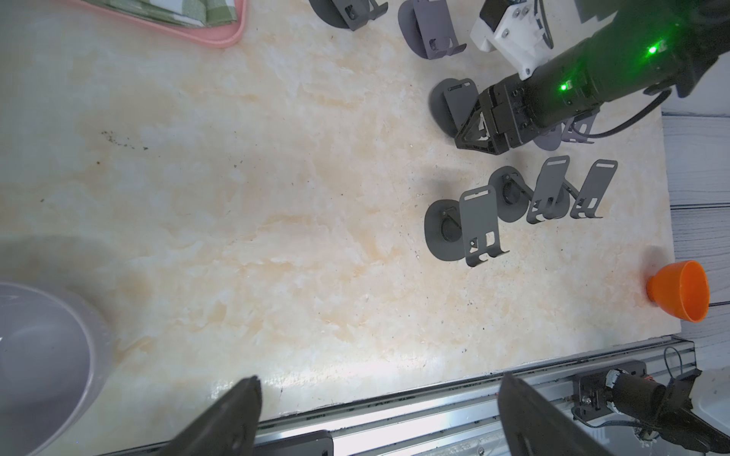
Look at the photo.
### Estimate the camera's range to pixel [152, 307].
23.7 cm

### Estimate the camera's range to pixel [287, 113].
29.1 cm

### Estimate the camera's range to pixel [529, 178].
41.9 cm

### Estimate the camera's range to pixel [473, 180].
38.0 cm

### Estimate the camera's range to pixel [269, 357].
26.9 cm

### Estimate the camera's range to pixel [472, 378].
35.7 cm

